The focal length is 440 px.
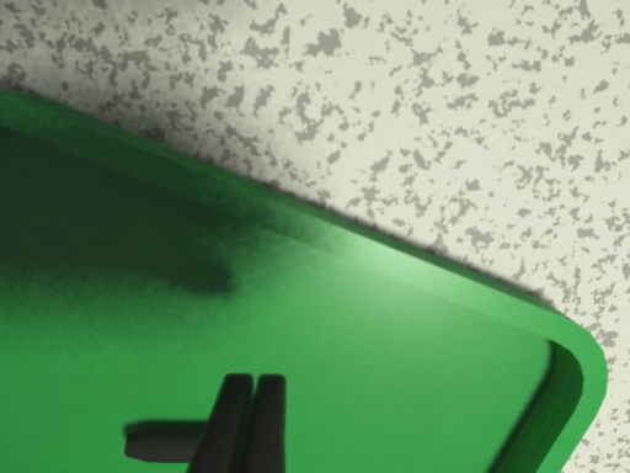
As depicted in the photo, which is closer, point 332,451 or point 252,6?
point 252,6

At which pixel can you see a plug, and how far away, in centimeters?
(163,445), 13.5 centimeters

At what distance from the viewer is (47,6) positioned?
114 millimetres

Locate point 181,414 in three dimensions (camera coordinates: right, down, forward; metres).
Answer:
(-0.043, 0.057, 0.143)

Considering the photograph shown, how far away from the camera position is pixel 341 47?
0.395 feet

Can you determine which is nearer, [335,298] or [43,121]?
[43,121]

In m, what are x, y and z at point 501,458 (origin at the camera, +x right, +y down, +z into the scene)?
(0.065, 0.078, 0.155)

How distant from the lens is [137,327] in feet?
0.440

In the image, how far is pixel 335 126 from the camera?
0.126 meters

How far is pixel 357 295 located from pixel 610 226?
82mm

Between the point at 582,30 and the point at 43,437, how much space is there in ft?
0.666

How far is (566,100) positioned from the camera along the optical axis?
0.128 metres

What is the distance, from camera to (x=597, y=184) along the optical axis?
0.442ft

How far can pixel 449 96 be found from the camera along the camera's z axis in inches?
4.94

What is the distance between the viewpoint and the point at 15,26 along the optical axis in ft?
0.375

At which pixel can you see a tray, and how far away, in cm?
[235,295], 13.4 cm

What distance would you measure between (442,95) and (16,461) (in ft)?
0.575

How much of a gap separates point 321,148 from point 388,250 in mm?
35
